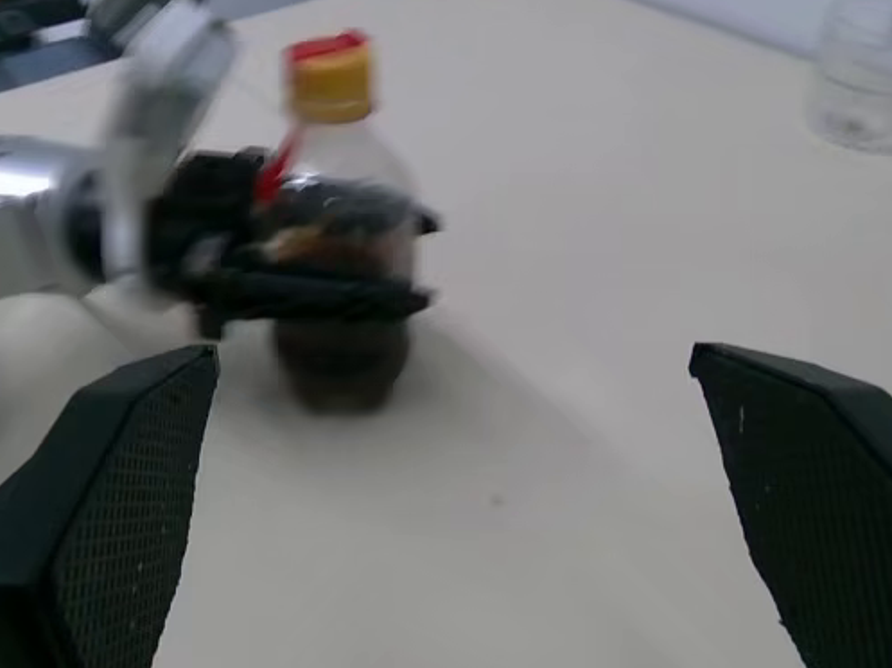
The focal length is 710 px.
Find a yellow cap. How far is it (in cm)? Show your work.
Position in the image: (331, 70)
Edge pixels: (328, 39), (331, 123)
Size in pixels = √((331 - 328)² + (123 - 39)²) = 84 px
Real size ≈ 3.1 cm
Distance from the camera = focal length · real size / size in pixels = 710 · 3.1 / 84 = 26.2 cm
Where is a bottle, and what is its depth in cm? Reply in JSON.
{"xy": [343, 210], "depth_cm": 27.1}
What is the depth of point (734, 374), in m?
0.092
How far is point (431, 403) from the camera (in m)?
0.332
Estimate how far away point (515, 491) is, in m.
0.298
